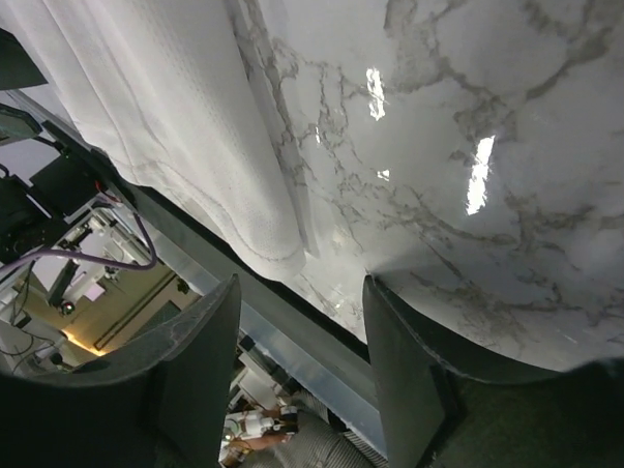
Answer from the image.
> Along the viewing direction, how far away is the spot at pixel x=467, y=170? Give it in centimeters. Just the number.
7.5
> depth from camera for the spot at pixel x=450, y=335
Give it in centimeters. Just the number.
9.1
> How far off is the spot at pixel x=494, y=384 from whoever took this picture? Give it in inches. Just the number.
1.8
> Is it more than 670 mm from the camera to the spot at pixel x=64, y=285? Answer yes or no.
Yes.
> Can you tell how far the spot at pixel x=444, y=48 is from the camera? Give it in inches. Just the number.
2.3
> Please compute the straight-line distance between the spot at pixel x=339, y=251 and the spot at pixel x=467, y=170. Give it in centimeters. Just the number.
7.9
